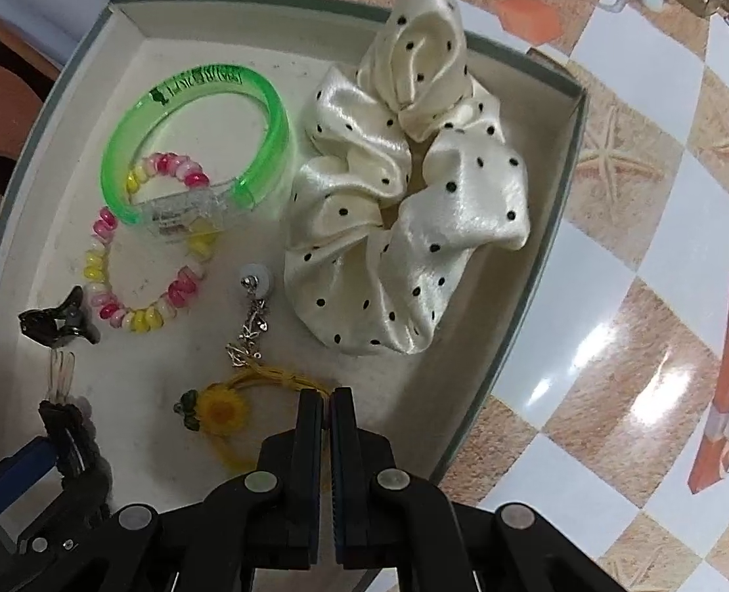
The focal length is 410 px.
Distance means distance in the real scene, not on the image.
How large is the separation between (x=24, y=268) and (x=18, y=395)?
7.4 centimetres

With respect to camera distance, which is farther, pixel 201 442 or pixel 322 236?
pixel 201 442

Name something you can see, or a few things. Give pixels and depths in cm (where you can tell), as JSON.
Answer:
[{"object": "checked tablecloth", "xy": [660, 245], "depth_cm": 12.3}, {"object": "yellow sunflower hair tie", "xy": [219, 411]}, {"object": "small silver charm", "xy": [253, 325], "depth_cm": 13.6}]

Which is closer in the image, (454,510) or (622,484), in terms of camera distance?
(454,510)

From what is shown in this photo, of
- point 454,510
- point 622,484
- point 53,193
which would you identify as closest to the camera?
point 454,510

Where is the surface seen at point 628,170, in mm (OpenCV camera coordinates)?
(103, -48, 126)

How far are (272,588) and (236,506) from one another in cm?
10.1

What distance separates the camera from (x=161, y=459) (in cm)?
13.9

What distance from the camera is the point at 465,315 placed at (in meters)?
0.12

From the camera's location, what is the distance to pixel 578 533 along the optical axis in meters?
0.12

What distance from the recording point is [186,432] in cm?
13.8

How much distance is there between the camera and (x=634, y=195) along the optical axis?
0.13 meters

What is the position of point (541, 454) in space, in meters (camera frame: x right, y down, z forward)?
(0.064, 0.055, 0.125)

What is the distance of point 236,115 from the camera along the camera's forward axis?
0.14 meters

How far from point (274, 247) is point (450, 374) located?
73 mm

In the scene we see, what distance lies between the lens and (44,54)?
315 millimetres

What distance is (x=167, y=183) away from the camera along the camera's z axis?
0.14m

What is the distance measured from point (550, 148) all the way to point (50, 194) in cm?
21.9
